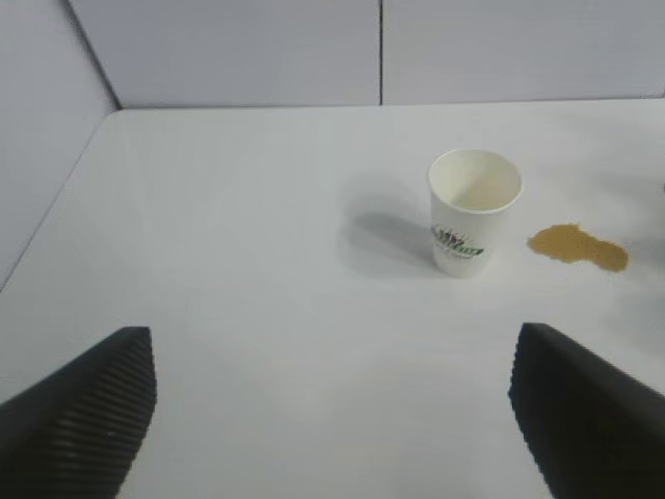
### Is there more horizontal room between the stain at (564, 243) and the right edge of the photo than between it and the left edge?
no

### Which border of the frame, left or right, lies nearest the cup?
right

